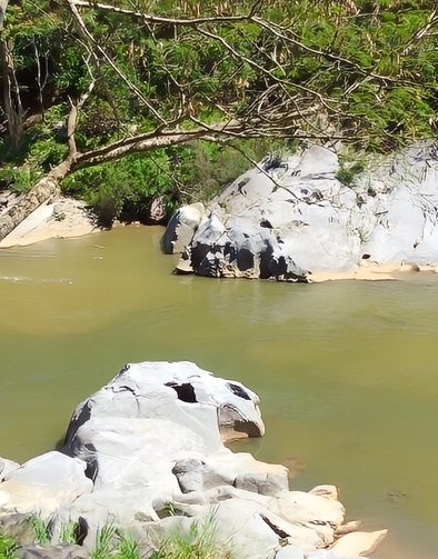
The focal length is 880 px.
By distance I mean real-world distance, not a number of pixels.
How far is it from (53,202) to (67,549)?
39.9 ft

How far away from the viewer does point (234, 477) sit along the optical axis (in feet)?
21.0

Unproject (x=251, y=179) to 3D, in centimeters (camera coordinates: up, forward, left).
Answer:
(155, 1361, -51)

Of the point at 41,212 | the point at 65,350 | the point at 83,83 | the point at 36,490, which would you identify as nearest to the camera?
the point at 83,83

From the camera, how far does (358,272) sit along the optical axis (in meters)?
12.3

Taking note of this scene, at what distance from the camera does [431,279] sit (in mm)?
12002

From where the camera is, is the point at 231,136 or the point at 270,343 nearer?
the point at 231,136

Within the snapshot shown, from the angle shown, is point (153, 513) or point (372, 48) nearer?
point (372, 48)

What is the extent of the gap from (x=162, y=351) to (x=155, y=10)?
18.9 ft

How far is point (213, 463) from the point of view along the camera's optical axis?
21.6 ft

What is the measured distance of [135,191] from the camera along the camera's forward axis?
52.1ft

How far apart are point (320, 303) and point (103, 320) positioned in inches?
107

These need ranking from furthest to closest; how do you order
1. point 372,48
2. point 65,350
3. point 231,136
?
point 65,350 → point 372,48 → point 231,136

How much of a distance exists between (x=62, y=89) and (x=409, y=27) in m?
13.7

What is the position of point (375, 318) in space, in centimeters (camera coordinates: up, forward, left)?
(-46, 1047, -186)

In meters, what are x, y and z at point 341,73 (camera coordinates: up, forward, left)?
(0.88, 3.73, -0.53)

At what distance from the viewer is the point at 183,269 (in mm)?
12785

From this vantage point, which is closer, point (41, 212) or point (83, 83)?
point (83, 83)

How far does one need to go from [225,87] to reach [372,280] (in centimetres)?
823

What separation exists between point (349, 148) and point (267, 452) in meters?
3.90

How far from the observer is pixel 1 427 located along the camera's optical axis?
25.4 feet

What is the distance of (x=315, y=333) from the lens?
32.8 ft

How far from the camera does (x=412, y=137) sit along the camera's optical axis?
3604 mm
